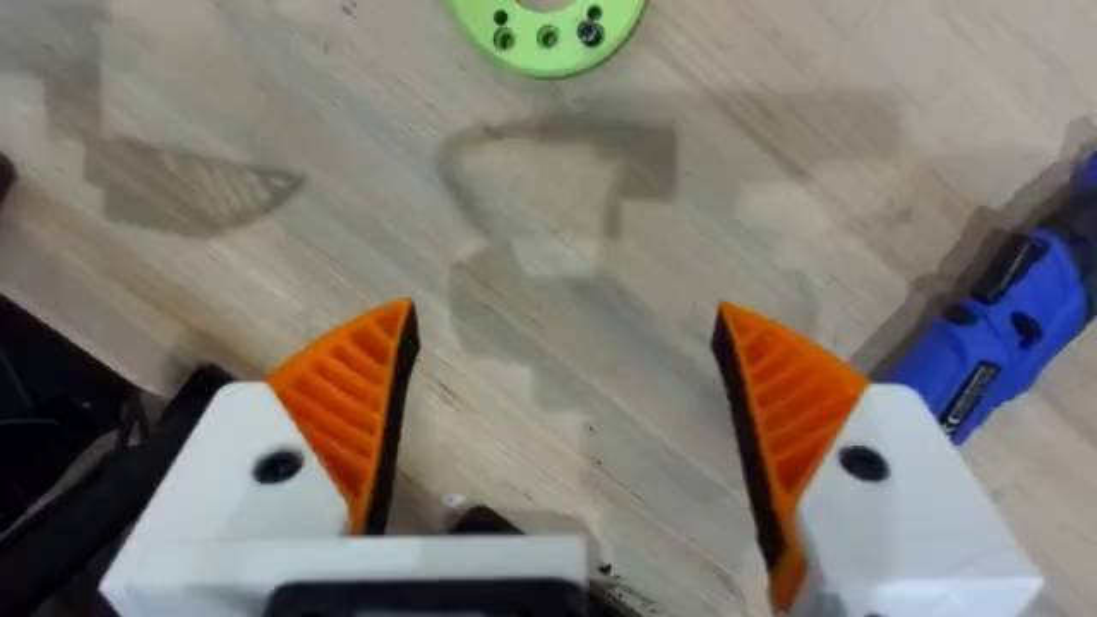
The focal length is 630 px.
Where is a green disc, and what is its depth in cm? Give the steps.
Location: (551, 43)
Opposite edges: (472, 39), (628, 39)
Size in pixels = 628 - 472 = 156 px
Actual size ~ 6.7 cm
Distance from the camera = focal length * actual size / size in pixels = 630 * 6.7 / 156 = 27.1 cm
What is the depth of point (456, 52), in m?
0.291
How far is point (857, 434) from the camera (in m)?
0.120
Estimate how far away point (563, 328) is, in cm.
32.9
